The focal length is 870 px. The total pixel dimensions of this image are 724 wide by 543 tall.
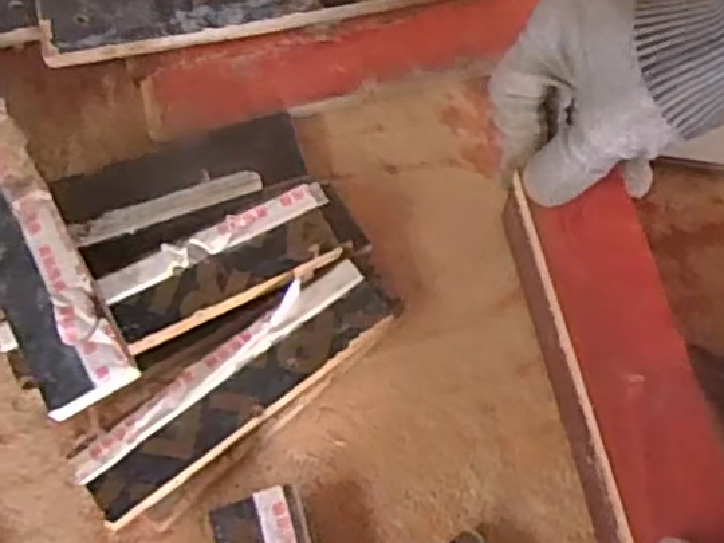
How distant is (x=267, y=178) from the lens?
46.9cm

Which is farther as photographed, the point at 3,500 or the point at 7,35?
the point at 7,35

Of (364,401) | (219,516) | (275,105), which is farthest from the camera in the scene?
(275,105)

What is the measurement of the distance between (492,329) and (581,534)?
108 mm

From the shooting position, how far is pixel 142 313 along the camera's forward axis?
41.8 centimetres

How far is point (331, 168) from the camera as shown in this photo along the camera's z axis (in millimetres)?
477

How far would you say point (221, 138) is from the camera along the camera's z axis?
47.4 centimetres

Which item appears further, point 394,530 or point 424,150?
point 424,150

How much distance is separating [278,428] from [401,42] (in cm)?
22.9

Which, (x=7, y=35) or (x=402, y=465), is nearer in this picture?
(x=402, y=465)

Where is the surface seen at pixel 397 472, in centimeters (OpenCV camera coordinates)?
(1.7, 9.9, 43.0)

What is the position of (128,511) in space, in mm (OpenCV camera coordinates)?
(-105, 108, 395)

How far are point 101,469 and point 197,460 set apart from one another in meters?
0.044

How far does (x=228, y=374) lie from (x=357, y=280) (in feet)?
0.254

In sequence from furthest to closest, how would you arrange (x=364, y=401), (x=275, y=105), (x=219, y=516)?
1. (x=275, y=105)
2. (x=364, y=401)
3. (x=219, y=516)

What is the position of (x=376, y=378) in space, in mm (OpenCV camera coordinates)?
(7, 55, 446)

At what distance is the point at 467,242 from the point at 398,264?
0.132 ft

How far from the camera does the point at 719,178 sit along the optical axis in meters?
0.475

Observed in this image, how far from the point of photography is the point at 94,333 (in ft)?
1.285

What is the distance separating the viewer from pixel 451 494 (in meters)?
0.425

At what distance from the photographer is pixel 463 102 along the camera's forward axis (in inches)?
19.67

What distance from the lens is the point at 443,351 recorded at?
0.449 m

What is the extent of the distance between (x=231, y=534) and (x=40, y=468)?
108 millimetres
